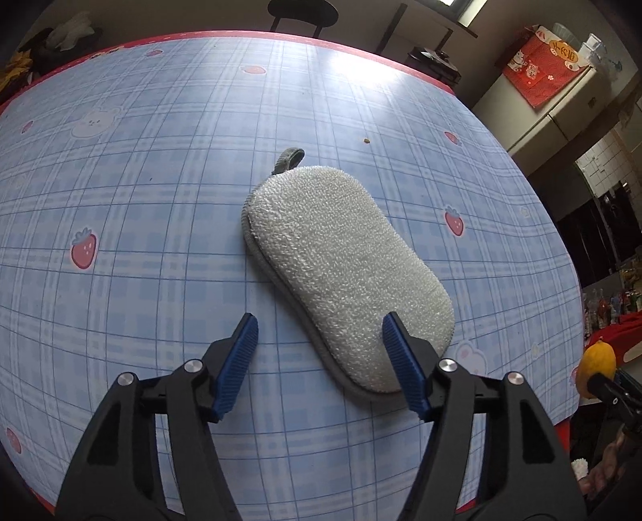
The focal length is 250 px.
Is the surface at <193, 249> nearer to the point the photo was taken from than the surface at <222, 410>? Nope.
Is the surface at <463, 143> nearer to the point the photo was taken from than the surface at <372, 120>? Nope.
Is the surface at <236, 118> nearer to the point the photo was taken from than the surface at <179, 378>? Nope.
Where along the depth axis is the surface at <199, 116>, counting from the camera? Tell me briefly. Maybe 6.2 inches.
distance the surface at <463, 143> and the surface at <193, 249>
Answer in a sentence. I'd say 13.1 inches.
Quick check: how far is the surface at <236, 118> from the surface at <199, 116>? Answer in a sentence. It comes to 1.2 inches.
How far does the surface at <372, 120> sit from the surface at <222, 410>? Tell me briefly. roughly 10.0 inches
